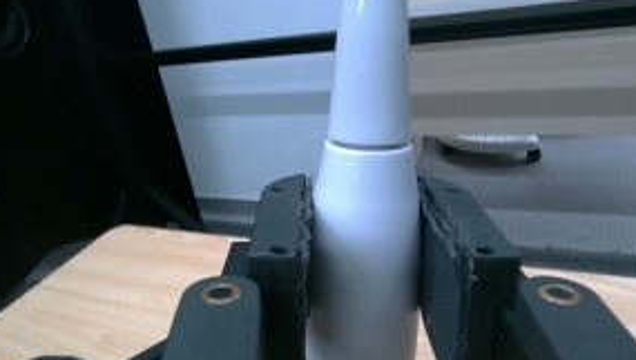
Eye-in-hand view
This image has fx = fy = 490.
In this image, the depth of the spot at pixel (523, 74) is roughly 4.0 ft.
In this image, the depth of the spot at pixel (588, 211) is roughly 4.6 ft.
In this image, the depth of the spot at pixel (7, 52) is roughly 4.4 ft.
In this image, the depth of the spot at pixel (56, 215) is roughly 4.9 ft.
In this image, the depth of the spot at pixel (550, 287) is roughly 0.2 ft.
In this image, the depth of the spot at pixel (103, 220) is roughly 5.4 ft.
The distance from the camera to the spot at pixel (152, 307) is 1.6 ft.
